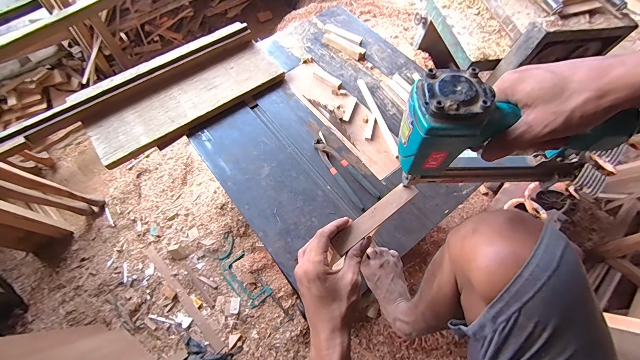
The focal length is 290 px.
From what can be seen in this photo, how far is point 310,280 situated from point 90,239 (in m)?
1.601

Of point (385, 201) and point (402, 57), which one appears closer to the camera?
point (385, 201)

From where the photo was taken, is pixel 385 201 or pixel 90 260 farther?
pixel 90 260

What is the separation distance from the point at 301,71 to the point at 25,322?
4.944ft

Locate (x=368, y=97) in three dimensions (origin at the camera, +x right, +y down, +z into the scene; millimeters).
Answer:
(146, -247, 873)

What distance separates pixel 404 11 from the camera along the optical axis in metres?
2.310

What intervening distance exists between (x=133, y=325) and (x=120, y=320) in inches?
2.53

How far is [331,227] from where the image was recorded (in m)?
0.348

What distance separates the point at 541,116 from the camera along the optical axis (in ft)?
0.786

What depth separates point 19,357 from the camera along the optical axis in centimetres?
71.7

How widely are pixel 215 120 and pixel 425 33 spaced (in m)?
1.377

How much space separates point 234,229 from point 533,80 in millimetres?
1214

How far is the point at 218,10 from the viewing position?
2.038m

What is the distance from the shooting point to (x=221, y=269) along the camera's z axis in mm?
1258

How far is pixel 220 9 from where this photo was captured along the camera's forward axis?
204.5 centimetres

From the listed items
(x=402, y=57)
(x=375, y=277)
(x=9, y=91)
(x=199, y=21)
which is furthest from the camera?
(x=199, y=21)

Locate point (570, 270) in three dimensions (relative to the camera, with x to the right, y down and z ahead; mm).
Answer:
(229, 82, 265)

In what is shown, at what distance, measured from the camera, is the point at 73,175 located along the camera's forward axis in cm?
163.3

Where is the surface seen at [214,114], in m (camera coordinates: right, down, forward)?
(-0.297, -0.186, 0.820)

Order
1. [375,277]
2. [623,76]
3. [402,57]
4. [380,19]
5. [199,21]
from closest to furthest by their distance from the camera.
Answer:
[623,76] < [375,277] < [402,57] < [199,21] < [380,19]

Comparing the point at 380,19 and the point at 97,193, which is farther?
the point at 380,19

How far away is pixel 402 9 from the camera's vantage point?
2.305 meters

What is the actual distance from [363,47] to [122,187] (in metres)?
1.379
